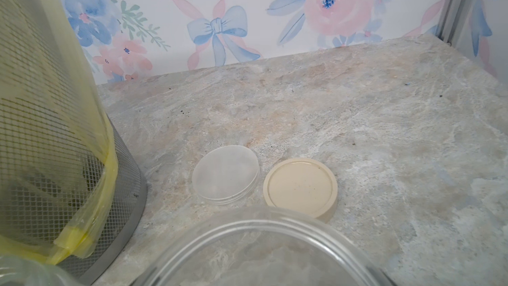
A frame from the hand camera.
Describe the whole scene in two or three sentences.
Two round, flat, lid-like discs, one whitish and one tan, lie on a grey-beige marbled surface. A mesh bin with a yellow plastic liner stands on the left, and the curved rim of something clear shows at the bottom. Behind the surface is a white wall covering printed with pink and blue flowers and bows.
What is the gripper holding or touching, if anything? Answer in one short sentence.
No gripper fingers can be clearly seen, so I can't tell whether it is holding or touching anything.
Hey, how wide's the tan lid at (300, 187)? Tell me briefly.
roughly 80 millimeters
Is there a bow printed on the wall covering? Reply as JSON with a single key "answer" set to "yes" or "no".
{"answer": "yes"}
